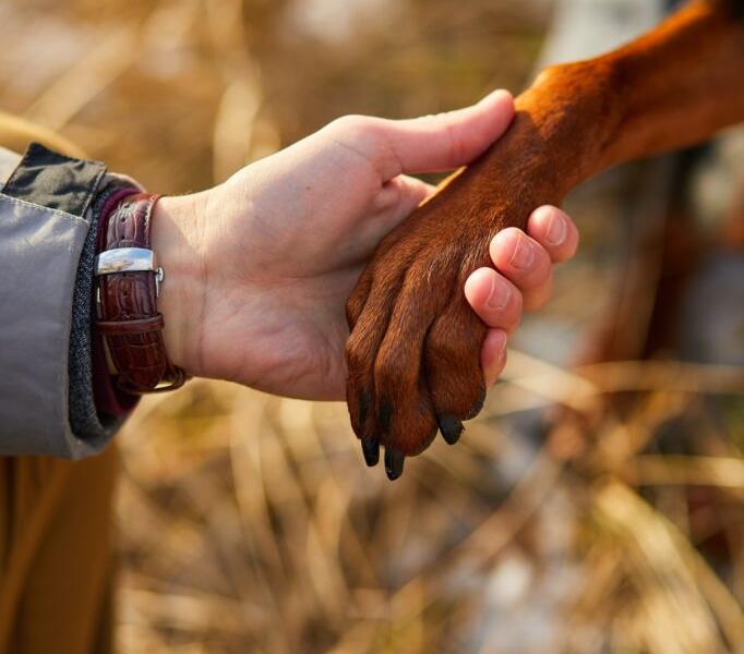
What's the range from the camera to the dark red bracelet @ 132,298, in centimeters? 43.7 cm
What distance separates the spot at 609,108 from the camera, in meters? 0.472 m
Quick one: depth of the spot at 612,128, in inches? 18.8 in
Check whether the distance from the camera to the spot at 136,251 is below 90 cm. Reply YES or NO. YES
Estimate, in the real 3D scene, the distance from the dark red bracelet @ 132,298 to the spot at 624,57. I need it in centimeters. 19.6 cm
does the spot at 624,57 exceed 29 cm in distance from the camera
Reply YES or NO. YES
